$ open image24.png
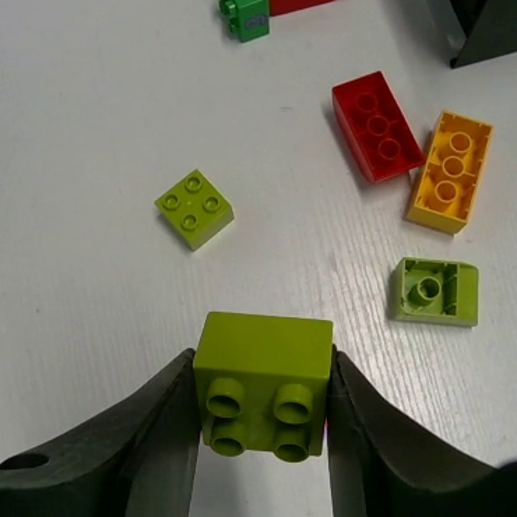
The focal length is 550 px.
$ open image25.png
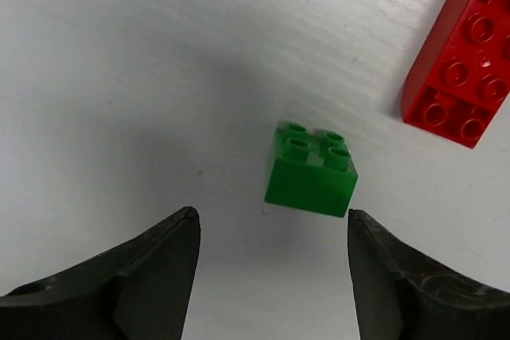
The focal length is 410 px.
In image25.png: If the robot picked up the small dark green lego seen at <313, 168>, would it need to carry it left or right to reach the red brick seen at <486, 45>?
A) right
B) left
A
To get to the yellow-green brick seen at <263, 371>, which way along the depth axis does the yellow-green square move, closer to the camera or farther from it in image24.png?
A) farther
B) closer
B
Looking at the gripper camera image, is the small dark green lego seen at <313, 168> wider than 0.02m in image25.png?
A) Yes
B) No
A
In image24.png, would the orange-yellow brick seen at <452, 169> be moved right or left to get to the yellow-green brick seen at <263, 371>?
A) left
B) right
A
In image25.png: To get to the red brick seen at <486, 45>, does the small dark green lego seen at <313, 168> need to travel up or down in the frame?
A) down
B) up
B
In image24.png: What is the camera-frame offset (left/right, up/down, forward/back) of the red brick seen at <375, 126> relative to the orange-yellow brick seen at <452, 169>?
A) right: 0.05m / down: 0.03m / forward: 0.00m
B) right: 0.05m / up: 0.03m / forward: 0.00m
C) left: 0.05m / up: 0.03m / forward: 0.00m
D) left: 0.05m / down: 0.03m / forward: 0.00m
C
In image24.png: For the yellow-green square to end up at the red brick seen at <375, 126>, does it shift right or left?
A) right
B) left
A
